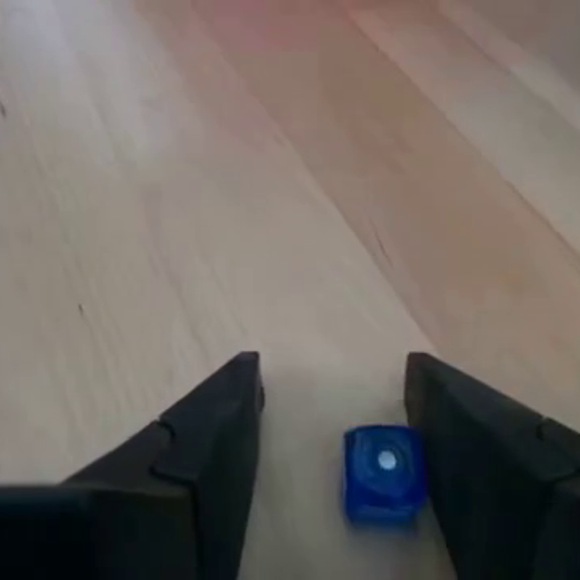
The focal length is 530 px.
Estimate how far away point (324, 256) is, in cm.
12.5
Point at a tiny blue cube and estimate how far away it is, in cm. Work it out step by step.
Location: (384, 472)
Opposite edges: (385, 424), (385, 526)
Span in the image = 526 - 424 = 102 px
True span ≈ 1.7 cm
Distance from the camera = focal length · true span / span in the image = 530 · 1.7 / 102 = 8.8 cm
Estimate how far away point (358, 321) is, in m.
0.116
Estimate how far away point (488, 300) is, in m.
0.115
